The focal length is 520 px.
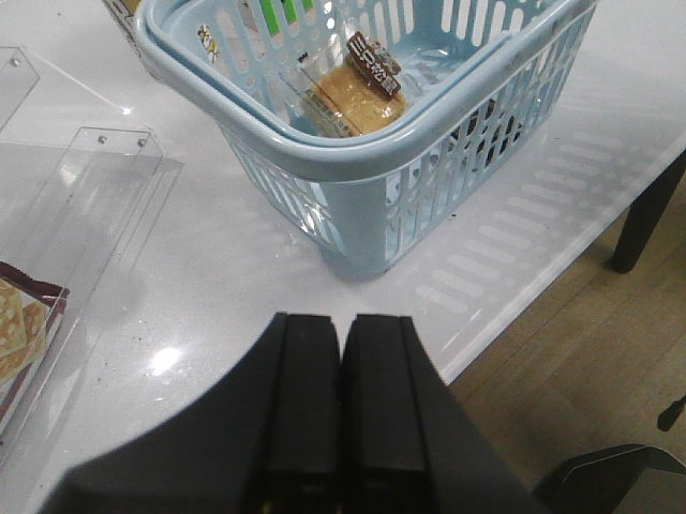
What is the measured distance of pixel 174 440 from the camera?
6.9 cm

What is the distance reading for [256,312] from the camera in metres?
0.424

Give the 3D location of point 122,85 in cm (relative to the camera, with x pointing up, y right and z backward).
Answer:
(17.0, -25.3, -60.6)

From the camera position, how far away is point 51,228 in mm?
498

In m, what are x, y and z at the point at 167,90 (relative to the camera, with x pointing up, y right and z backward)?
(0.160, -0.197, -0.590)

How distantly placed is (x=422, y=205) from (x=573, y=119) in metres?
0.207

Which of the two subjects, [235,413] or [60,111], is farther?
[60,111]

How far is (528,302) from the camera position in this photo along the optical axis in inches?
15.80

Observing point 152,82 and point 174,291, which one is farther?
point 152,82

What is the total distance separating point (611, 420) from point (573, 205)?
85.5 centimetres

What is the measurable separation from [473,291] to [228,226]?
0.221m

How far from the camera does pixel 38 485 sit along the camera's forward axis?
370 mm

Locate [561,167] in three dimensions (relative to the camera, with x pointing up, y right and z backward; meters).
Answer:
(0.058, 0.190, -0.463)

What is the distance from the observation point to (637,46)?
1.744ft

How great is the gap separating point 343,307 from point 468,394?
2.779ft

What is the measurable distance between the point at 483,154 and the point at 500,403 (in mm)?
880

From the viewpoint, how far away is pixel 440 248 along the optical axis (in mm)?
434

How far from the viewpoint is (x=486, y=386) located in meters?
1.167

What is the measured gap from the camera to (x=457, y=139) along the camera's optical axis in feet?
1.141

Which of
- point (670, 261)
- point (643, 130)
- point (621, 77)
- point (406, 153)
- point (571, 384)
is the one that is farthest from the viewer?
point (670, 261)

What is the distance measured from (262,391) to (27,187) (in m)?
0.549

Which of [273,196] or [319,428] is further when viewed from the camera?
[273,196]

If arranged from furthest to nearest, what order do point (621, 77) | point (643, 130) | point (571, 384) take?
1. point (571, 384)
2. point (621, 77)
3. point (643, 130)
